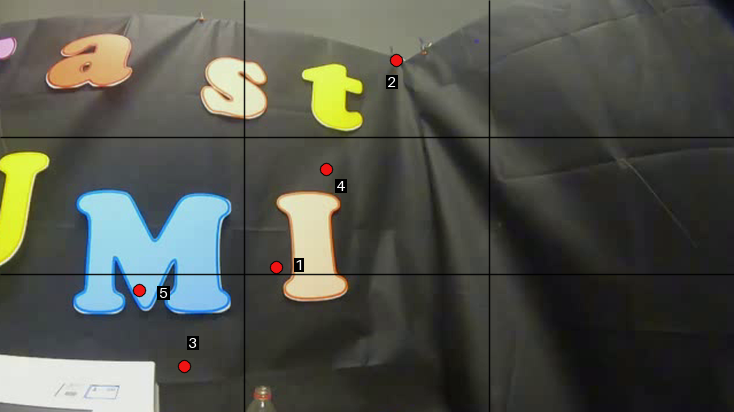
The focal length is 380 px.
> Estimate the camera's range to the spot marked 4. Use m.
0.986 meters.
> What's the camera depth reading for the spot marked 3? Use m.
0.646 meters.
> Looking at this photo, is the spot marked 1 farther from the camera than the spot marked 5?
Yes.
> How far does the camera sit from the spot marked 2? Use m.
1.272 meters.
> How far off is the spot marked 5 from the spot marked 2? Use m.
1.185 meters.
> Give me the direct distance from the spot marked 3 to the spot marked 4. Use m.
0.665 meters.
